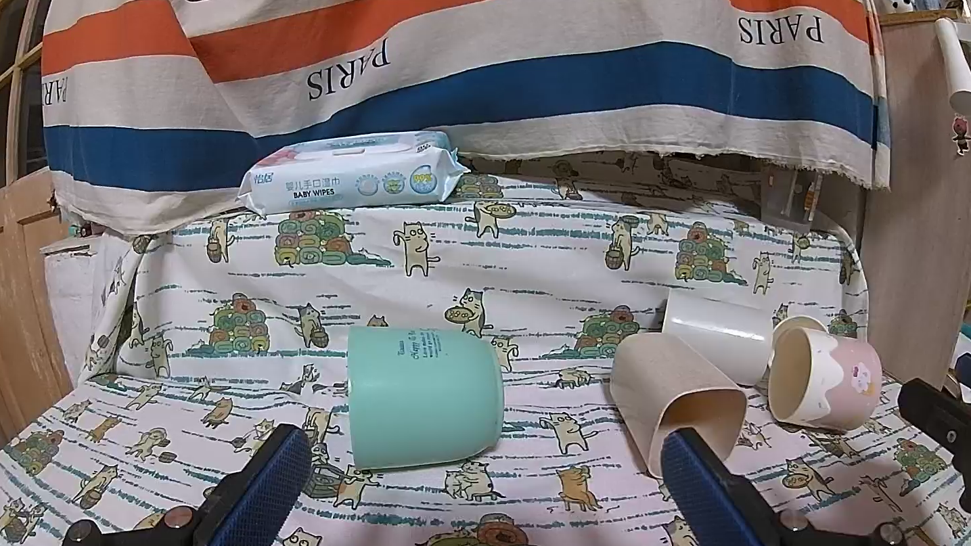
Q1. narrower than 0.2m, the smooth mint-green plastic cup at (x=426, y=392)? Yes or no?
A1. Yes.

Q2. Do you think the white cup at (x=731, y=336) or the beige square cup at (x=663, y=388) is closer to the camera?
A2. The beige square cup.

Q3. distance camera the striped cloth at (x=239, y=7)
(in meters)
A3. 0.289m.

